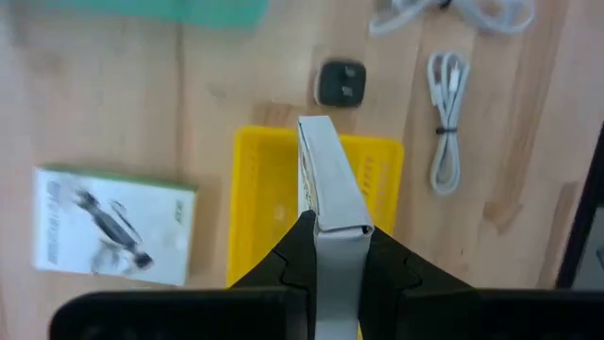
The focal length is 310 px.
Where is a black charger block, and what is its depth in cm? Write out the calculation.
Location: (341, 79)
Endpoints: (315, 83), (364, 83)
Size in pixels = 364 - 315 = 49 px
Physical size ~ 3.5 cm
Depth = focal length * physical size / size in pixels = 310 * 3.5 / 49 = 22.1 cm
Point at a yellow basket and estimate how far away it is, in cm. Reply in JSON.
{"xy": [265, 173], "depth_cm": 25.8}
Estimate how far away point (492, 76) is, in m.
0.259
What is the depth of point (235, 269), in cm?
26.8
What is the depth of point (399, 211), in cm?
27.7
